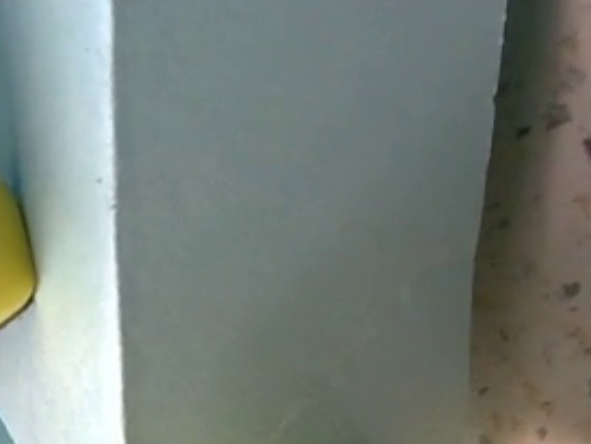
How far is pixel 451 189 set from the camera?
90 millimetres

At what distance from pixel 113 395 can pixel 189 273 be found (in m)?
0.01

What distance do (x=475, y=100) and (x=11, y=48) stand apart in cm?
5.2

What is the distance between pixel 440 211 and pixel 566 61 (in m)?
0.02

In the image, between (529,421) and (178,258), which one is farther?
(529,421)

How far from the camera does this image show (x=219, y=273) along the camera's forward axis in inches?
3.17

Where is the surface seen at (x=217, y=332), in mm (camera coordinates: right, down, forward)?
(-7, 11, 82)

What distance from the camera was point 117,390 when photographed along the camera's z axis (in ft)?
0.26

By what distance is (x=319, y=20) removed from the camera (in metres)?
0.08

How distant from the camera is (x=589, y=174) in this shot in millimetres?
91

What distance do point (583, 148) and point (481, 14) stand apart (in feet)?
0.06

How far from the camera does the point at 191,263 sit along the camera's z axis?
7.9 cm

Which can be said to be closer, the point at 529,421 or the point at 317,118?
the point at 317,118

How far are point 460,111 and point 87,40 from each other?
3.8 centimetres

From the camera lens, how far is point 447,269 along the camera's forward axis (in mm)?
94

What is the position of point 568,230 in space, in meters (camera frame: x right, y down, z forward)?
(0.031, 0.001, 0.094)

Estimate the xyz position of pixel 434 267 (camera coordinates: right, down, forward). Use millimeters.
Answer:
(15, 5, 93)

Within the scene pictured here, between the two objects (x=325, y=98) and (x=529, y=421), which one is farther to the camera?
(x=529, y=421)

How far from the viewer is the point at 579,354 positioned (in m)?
0.10

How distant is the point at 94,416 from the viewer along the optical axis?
8.7 centimetres

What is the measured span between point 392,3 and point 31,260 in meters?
0.05
